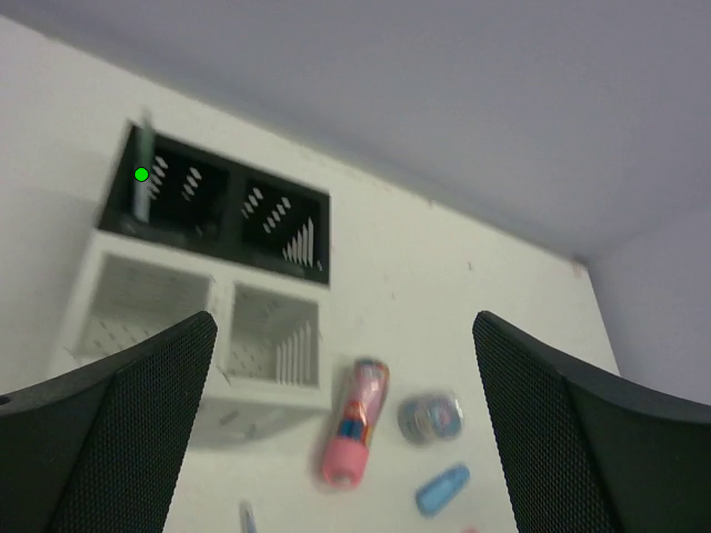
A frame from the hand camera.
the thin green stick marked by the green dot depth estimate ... 13.9in.
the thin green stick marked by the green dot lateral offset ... 6.7in left.
